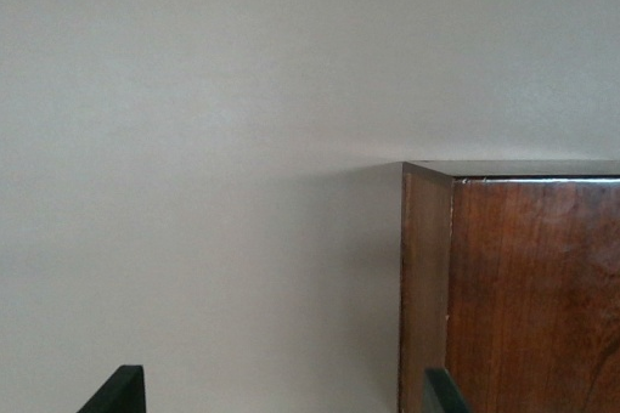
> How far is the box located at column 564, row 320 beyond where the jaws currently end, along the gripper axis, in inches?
The box located at column 564, row 320 is 8.4 in ahead.
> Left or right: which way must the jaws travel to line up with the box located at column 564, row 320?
Going by the photo, right.
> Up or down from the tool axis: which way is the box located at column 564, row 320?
Go down.
